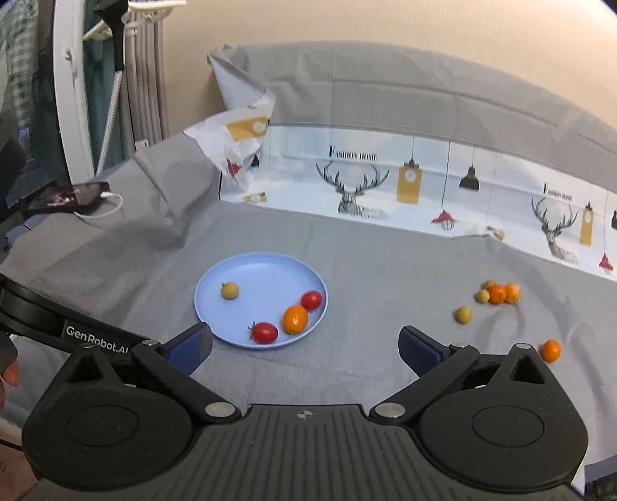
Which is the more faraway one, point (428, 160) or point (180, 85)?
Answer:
Point (180, 85)
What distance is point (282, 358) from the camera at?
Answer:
34.8 cm
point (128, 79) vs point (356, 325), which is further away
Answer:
Point (128, 79)
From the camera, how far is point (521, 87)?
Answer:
50.0 cm
